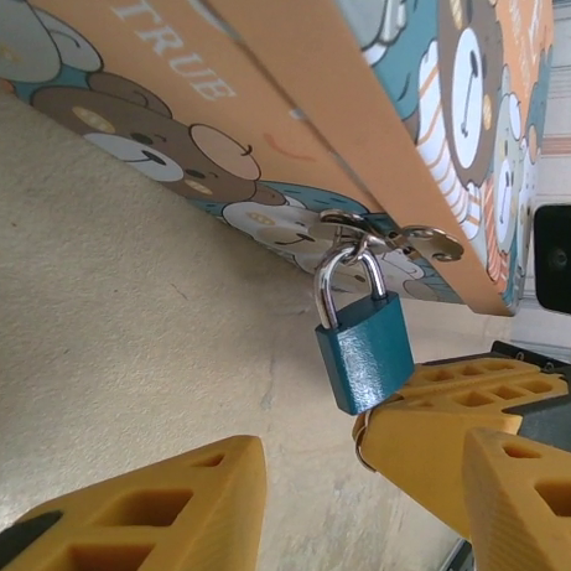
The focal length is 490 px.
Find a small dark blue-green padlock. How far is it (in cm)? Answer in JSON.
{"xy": [364, 344], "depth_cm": 12.0}
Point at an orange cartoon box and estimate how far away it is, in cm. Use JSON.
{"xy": [380, 105], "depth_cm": 6.8}
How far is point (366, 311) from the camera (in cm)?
12.4
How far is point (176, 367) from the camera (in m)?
0.130
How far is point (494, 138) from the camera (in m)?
0.120
